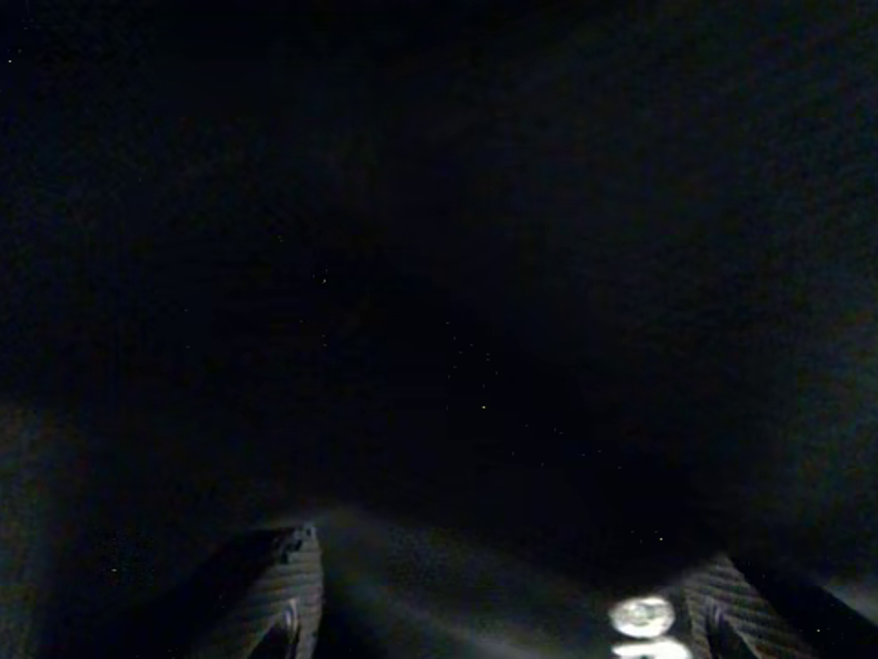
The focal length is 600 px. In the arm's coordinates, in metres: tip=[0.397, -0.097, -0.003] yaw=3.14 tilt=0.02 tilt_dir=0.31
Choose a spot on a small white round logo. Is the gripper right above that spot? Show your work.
Small white round logo: at (641, 615)
Going straight down, the gripper lands at: (501, 527)
Offset right in the image: about 0.025 m
Offset up in the image: about -0.021 m
Image right, in the arm's axes = (cos(yaw), sin(yaw)) = (cos(3.14), sin(3.14)) = (-1.000, 0.002)
Image up, in the arm's axes = (-sin(yaw), cos(yaw)) = (-0.002, -1.000)
Move = offset right * image right + offset up * image up = 0.025 * (-1.000, 0.002) + (-0.021) * (-0.002, -1.000) = (-0.025, 0.021) m
Goal = tip + move = (0.397, -0.097) + (-0.025, 0.021) = (0.372, -0.076) m
Length of the move = sqrt((-0.025)^2 + 0.021^2) = 0.033 m
Lined up (within 0.02 m)? 0.033 >= 0.02, so no
